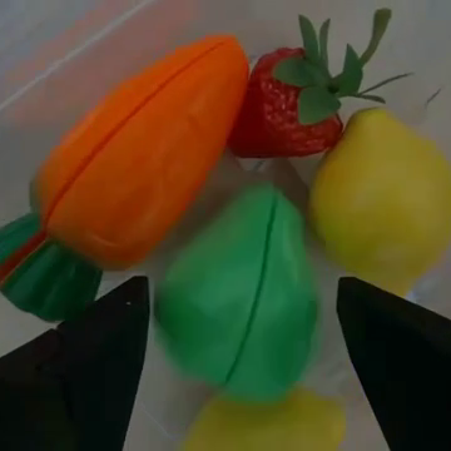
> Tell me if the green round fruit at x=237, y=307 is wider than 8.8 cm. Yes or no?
no
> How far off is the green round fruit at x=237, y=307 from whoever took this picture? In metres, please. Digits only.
0.100
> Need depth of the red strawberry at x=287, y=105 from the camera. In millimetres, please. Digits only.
109
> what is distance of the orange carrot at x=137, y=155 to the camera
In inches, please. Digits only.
3.9
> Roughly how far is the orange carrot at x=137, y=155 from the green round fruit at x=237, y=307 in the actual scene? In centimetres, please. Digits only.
4.5
